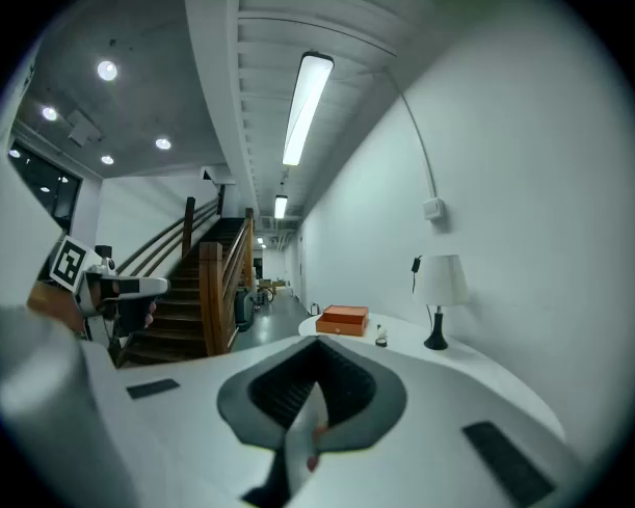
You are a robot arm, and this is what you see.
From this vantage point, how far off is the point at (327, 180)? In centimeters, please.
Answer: 212.4 cm
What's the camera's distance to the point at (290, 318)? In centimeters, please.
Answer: 301.6 cm
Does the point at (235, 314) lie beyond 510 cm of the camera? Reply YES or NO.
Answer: NO
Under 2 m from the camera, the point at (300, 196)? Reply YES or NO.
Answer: NO
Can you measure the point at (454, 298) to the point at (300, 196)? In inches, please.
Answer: 131.7 in
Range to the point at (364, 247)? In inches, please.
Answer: 50.3 in
